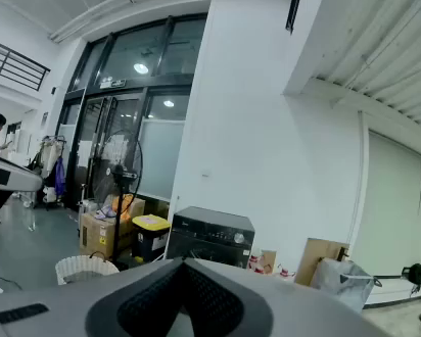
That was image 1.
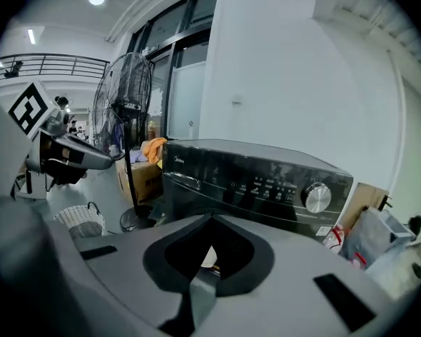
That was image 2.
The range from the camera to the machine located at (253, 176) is 0.24 m.
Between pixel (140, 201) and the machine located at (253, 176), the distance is 1.35 m.
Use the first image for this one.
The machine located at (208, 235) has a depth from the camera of 1.02 m.
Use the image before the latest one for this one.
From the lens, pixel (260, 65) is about 1.90 m away.
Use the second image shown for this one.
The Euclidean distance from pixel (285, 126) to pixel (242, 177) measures 0.83 m.
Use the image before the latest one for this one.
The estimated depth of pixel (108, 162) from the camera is 2.43 m.
